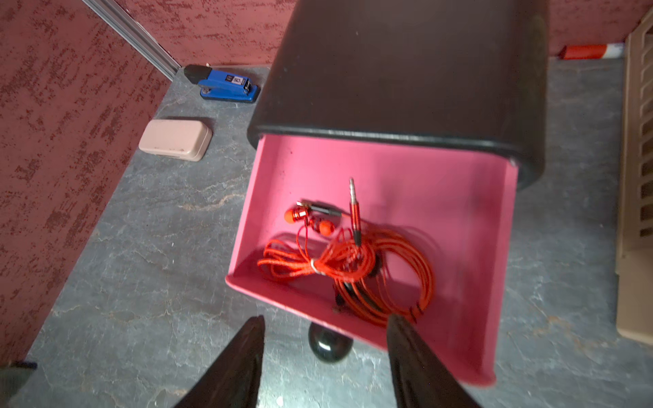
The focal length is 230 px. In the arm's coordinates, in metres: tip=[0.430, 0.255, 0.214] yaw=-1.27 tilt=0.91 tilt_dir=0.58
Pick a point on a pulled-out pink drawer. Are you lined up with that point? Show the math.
Pulled-out pink drawer: at (440, 193)
Spot straight below the gripper: (348, 322)
Offset right in the picture ≈ 0.064 m
Offset up in the picture ≈ 0.077 m
Picture right, in the arm's axes = (cos(yaw), sin(yaw)) = (cos(-1.27), sin(-1.27)) = (0.296, -0.955)
Picture up, in the arm's axes = (-sin(yaw), cos(yaw)) = (0.955, 0.296)
Move = offset right * picture right + offset up * picture up = 0.064 * (0.296, -0.955) + 0.077 * (0.955, 0.296) = (0.092, -0.038) m
New position = tip + move = (0.430, 0.255) + (0.092, -0.038) = (0.522, 0.217) m
Distance to move = sqrt(0.092^2 + (-0.038)^2) = 0.100 m
Lined up (within 0.02 m)? 0.100 >= 0.02, so no
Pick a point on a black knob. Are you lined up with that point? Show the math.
Black knob: at (330, 344)
Spot straight below the gripper: (348, 322)
Offset right in the picture ≈ -0.015 m
Offset up in the picture ≈ -0.013 m
Picture right, in the arm's axes = (cos(yaw), sin(yaw)) = (cos(-1.27), sin(-1.27)) = (0.296, -0.955)
Picture up, in the arm's axes = (-sin(yaw), cos(yaw)) = (0.955, 0.296)
Move = offset right * picture right + offset up * picture up = -0.015 * (0.296, -0.955) + (-0.013) * (0.955, 0.296) = (-0.017, 0.010) m
New position = tip + move = (0.430, 0.255) + (-0.017, 0.010) = (0.413, 0.265) m
Distance to move = sqrt((-0.017)^2 + 0.010^2) = 0.01972 m
Lined up (within 0.02 m)? 0.01972 < 0.02, so yes
